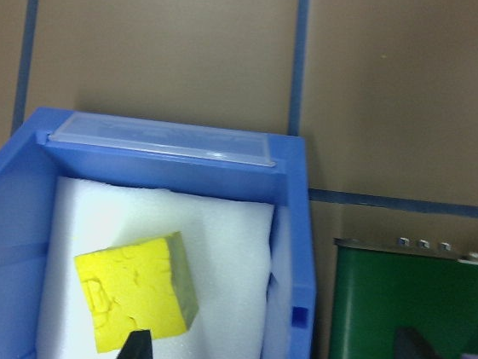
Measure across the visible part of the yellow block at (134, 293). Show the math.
Real size ≈ 7.2 cm
Edge pixels: (86, 305), (191, 280)
Size in the image = √((191 − 86)² + (305 − 280)²) = 108 px
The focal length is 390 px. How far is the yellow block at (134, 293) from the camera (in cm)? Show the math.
Depth = focal length × real size / size in the image = 390 × 7.2 / 108 = 26.0 cm
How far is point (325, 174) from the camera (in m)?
0.340
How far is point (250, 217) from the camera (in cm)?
30.7
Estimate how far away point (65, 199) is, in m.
0.307
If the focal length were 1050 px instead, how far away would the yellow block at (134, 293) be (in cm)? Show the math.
Depth = focal length × real size / size in the image = 1050 × 7.2 / 108 = 70.0 cm
